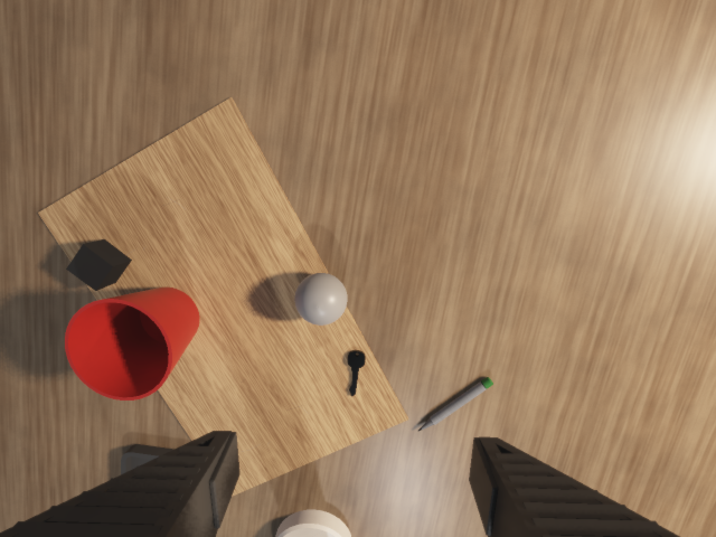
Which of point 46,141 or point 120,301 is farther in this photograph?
point 46,141

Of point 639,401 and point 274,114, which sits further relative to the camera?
point 639,401

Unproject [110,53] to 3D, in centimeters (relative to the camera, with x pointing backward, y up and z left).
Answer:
(-36.3, 19.3, 22.2)

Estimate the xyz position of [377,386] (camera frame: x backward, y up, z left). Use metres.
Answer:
(-0.423, -0.123, -0.020)

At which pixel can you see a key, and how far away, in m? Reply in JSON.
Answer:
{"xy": [355, 366], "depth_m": 0.414}

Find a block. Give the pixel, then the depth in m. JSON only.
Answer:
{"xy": [99, 264], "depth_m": 0.374}

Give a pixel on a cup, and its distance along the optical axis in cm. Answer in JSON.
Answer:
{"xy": [131, 341], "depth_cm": 39.5}

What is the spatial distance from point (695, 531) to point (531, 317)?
0.318m

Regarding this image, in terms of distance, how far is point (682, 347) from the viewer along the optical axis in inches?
15.79

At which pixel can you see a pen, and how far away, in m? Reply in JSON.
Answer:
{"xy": [458, 403], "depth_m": 0.415}

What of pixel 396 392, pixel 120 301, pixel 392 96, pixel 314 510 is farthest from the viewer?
pixel 314 510

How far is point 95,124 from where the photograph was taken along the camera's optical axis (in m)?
0.378

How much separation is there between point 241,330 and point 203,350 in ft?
0.156

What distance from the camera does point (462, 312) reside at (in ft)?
1.322

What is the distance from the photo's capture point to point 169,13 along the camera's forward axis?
35.4cm

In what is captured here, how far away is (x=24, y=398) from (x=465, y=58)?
1.880 ft

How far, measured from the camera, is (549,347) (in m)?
0.407

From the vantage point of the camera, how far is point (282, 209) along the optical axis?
386mm

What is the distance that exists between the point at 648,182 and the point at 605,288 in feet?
0.336

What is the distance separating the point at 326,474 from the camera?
0.451 meters

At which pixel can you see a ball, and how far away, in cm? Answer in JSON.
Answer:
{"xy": [321, 299], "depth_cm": 35.4}

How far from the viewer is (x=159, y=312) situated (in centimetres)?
33.7
